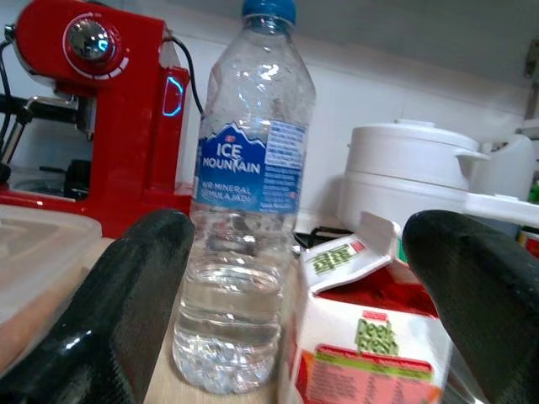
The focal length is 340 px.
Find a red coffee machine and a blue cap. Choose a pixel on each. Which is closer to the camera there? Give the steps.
Red coffee machine: pixel (105, 56), depth: about 39.8 cm
Blue cap: pixel (281, 12), depth: about 18.1 cm
Compare the depths: 18.1 < 39.8
Closer to the camera: blue cap
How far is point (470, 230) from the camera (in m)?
0.077
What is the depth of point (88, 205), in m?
0.421
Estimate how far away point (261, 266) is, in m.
0.181
